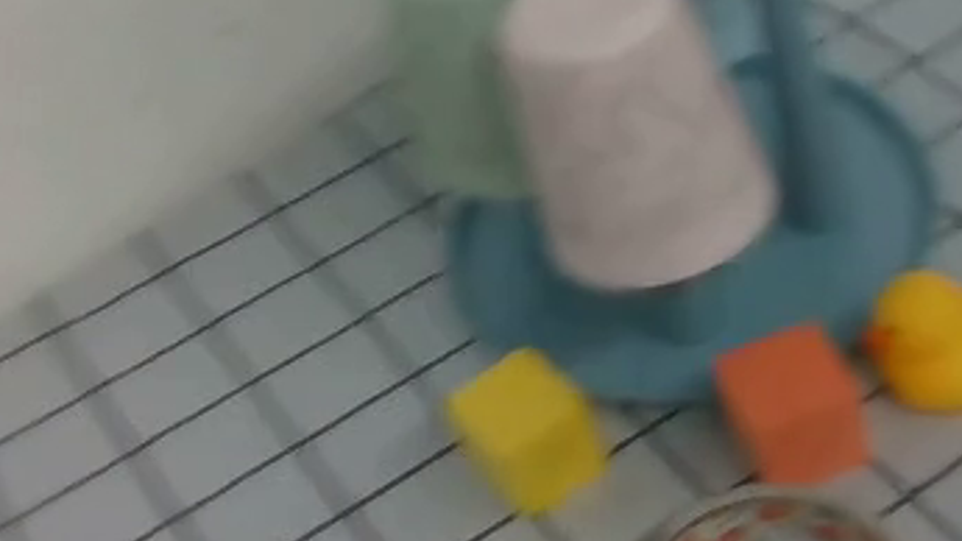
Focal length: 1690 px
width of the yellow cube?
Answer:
Probably around 3.8 cm.
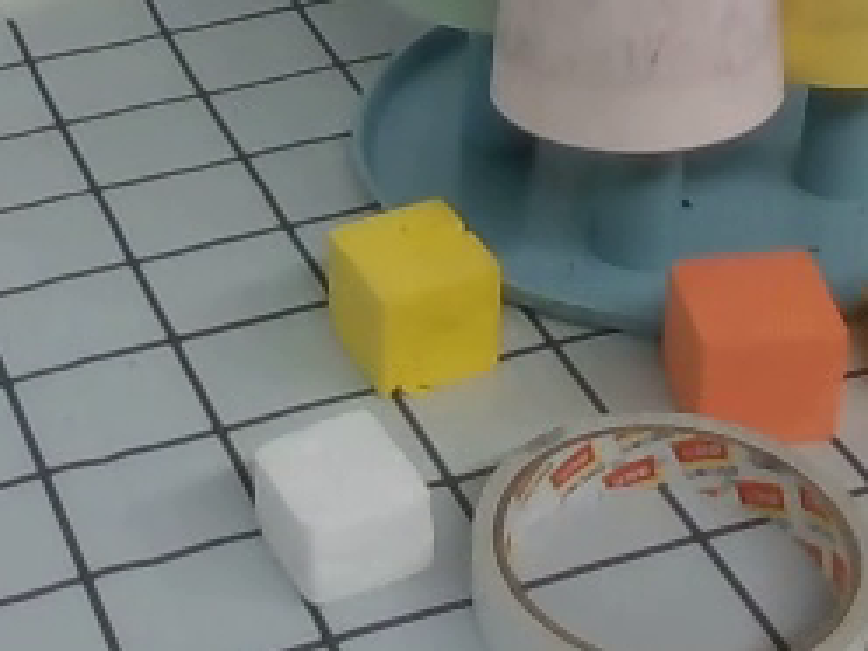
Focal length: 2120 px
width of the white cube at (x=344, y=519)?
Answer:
Probably around 3.9 cm.
